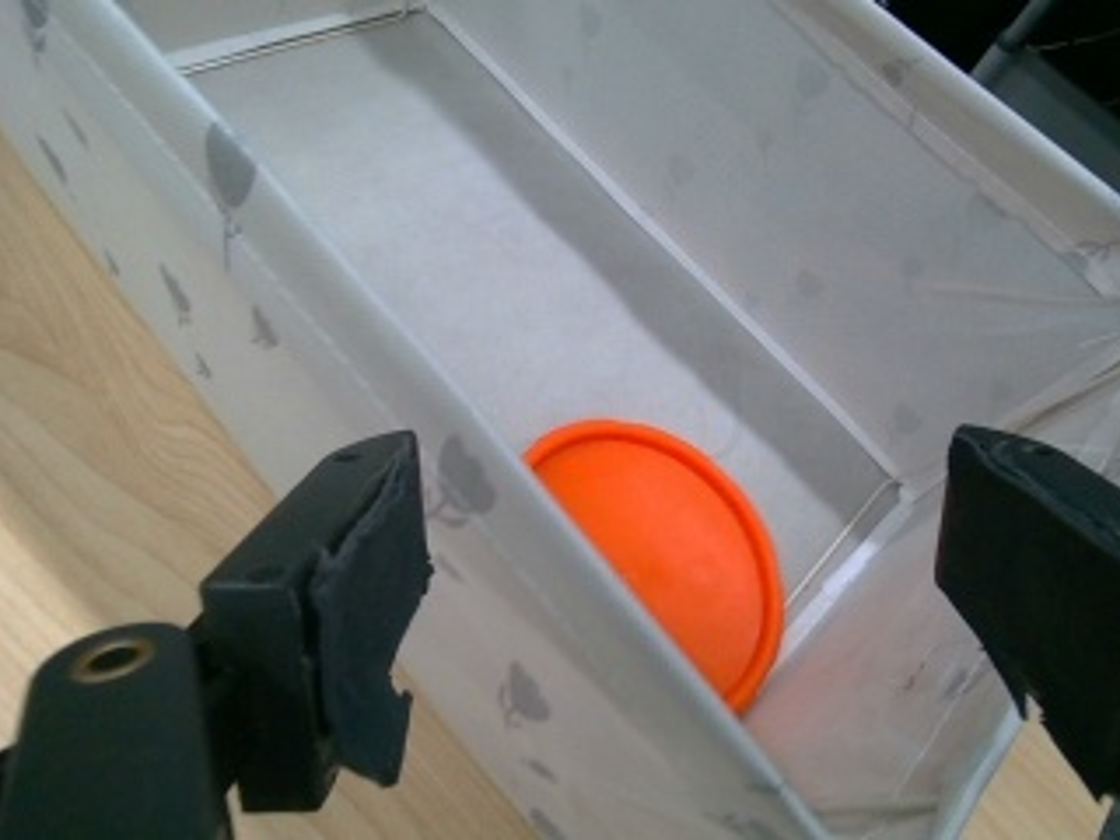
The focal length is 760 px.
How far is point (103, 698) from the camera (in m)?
0.06
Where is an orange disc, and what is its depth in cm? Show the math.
Location: (663, 554)
Edges: (587, 420), (779, 652)
Size in pixels = sqrt((779 - 587)^2 + (652 - 420)^2) = 301 px
Actual size: about 14.2 cm
Distance from the camera = focal length * actual size / size in pixels = 760 * 14.2 / 301 = 35.9 cm
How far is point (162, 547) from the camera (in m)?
0.31
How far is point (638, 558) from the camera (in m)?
0.36
